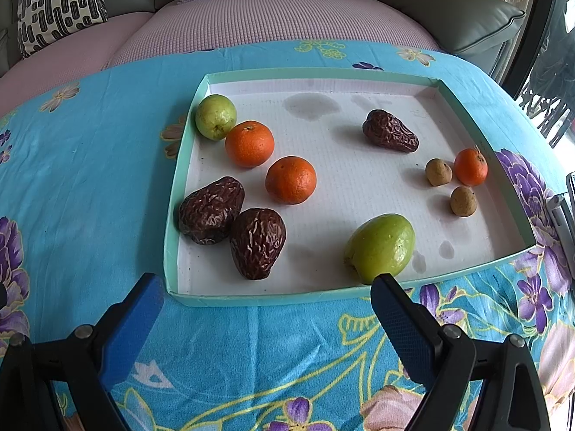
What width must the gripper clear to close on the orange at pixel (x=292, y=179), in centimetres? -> Best guess: 3.5 centimetres.
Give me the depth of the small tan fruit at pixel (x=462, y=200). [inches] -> I'd say 6.9 inches.
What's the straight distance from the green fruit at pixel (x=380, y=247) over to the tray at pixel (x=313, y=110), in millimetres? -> Around 171 millimetres.
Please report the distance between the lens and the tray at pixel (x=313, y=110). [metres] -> Estimated at 0.261 metres.
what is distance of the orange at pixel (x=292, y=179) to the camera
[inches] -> That's 7.0 inches.
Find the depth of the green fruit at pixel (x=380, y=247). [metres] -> Around 0.141 metres.
